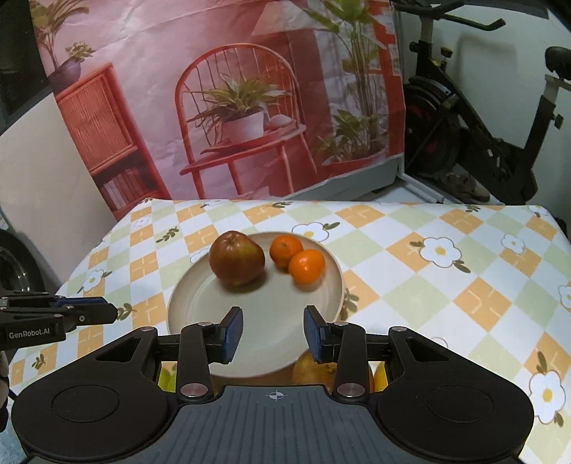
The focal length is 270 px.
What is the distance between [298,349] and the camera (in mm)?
233

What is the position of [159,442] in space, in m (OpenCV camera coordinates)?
(-0.023, 0.038, 0.039)

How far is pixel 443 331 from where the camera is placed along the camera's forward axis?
0.213 metres

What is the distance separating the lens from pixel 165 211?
0.547m

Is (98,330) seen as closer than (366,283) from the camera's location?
No

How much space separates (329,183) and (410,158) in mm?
509

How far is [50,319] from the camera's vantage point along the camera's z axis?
134mm

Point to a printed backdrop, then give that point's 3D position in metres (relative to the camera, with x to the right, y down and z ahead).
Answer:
[221, 107], at (-0.165, -0.452, 0.751)

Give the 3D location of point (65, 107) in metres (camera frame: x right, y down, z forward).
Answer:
(-0.631, -0.431, 0.530)

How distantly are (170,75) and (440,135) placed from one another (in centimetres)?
109.4

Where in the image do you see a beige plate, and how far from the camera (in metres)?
(257, 311), 0.290 metres

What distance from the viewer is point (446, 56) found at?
0.682 metres

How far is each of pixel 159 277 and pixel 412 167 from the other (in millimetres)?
1298

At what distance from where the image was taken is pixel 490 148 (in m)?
0.606

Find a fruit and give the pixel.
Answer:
(313, 368)

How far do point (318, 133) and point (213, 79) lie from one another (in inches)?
17.13

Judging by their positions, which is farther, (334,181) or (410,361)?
(334,181)

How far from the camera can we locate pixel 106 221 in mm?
1084

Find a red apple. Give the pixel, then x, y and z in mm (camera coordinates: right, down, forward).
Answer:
(236,258), at (-41, 9, 293)

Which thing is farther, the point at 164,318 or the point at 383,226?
the point at 383,226

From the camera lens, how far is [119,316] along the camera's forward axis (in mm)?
335
